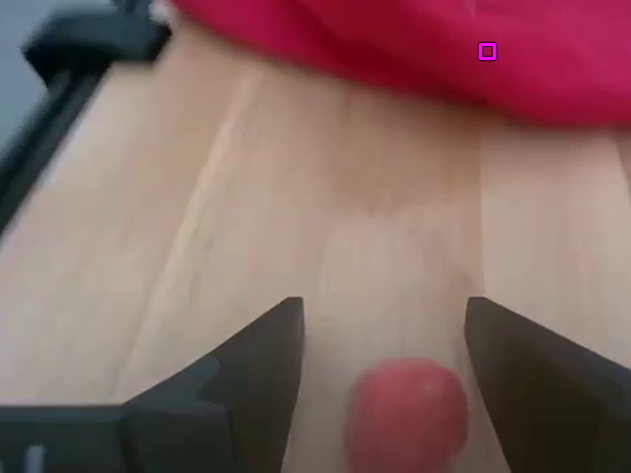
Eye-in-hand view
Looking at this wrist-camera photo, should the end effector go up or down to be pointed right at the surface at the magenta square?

up

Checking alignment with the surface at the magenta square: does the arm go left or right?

right

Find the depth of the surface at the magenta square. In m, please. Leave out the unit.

0.129

